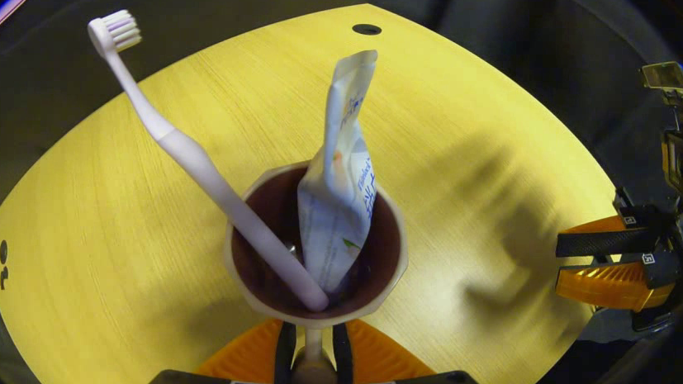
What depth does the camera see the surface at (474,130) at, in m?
0.315
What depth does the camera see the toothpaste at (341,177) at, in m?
0.094
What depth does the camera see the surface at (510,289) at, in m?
0.226
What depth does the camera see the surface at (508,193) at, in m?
0.275
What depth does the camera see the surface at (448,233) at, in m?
0.250
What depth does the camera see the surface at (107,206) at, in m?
0.232
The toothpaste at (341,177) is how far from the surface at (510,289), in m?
0.259
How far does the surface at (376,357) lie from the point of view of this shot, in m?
0.091
